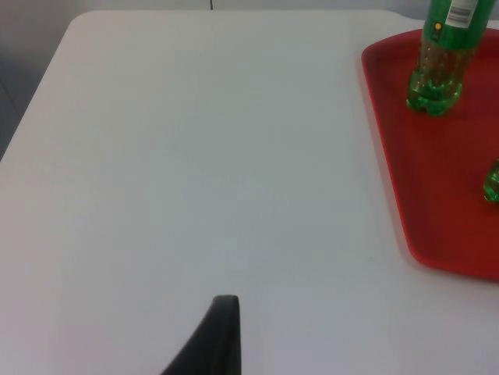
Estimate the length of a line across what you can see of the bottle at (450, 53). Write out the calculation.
True size ≈ 5.5 cm
Edges: (421, 45), (471, 60)
Size in the image = sqrt((471 - 421)^2 + (60 - 45)^2) = 52 px
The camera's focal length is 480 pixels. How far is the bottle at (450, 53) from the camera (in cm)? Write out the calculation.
Depth = focal length * true size / size in the image = 480 * 5.5 / 52 = 50.8 cm
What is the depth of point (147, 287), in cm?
43.4
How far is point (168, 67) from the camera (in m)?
0.650
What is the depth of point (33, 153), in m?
0.549
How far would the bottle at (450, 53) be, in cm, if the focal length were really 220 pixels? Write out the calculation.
Depth = focal length * true size / size in the image = 220 * 5.5 / 52 = 23.3 cm
